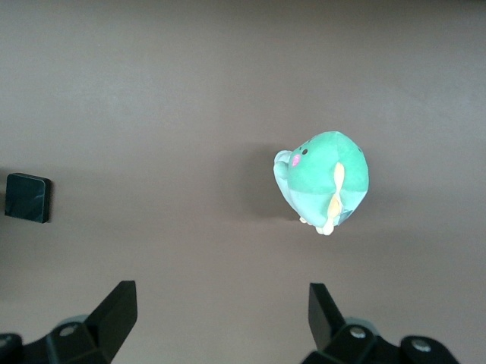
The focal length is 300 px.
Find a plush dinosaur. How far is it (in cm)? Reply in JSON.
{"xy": [325, 178], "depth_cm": 35.0}
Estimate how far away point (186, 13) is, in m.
0.491
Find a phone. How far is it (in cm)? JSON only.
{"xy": [28, 197], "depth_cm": 53.8}
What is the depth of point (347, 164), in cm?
34.7
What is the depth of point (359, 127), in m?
0.512
